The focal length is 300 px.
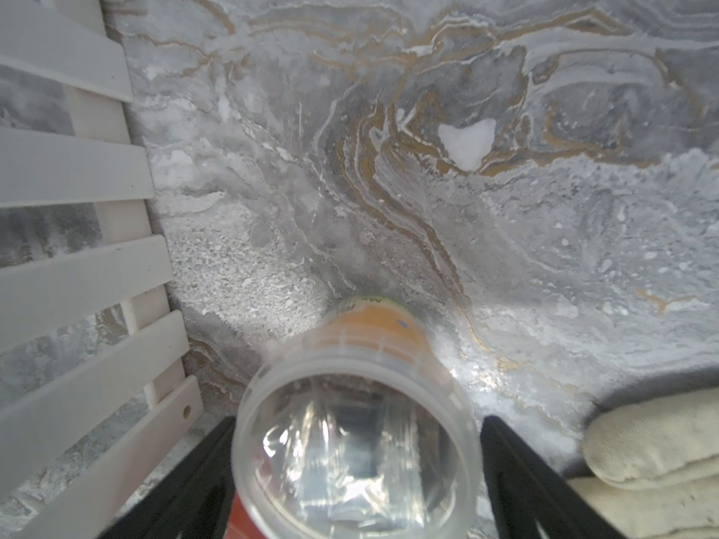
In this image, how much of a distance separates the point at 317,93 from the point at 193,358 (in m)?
0.136

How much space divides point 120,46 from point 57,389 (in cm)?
12.7

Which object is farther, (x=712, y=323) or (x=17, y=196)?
(x=712, y=323)

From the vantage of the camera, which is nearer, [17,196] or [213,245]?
[17,196]

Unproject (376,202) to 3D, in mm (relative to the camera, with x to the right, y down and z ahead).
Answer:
(7, -27, 128)

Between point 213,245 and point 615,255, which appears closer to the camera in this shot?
point 615,255

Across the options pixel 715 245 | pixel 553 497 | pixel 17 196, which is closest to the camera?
pixel 553 497

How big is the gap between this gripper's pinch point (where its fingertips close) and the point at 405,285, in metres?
0.060

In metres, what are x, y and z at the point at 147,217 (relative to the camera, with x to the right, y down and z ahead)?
(-0.099, -0.023, 0.142)

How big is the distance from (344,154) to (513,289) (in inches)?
3.49

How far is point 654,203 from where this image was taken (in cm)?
11.3

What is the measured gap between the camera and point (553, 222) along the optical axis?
12.0cm

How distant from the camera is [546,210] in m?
0.119

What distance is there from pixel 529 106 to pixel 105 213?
6.78 inches

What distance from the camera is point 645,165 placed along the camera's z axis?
0.111 m

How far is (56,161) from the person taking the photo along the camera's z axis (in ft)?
0.330

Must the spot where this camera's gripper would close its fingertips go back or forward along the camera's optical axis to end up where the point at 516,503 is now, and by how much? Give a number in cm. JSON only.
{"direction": "back", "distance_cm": 1.7}

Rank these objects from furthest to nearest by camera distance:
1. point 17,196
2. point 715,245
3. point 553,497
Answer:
1. point 715,245
2. point 17,196
3. point 553,497

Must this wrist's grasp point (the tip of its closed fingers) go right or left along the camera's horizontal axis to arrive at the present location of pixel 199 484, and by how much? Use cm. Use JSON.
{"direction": "left", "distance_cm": 4.0}

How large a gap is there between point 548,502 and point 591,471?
0.352 feet

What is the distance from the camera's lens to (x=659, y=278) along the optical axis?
0.380ft

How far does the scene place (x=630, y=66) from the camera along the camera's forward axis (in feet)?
0.343

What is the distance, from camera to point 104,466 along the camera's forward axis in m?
0.115

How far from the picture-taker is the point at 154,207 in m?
0.143

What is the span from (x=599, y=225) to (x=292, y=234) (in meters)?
0.126

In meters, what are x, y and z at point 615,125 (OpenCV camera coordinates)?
(0.095, -0.050, 0.109)

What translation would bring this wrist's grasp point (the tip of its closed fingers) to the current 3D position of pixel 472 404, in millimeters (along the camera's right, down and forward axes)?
(51, 10, 45)
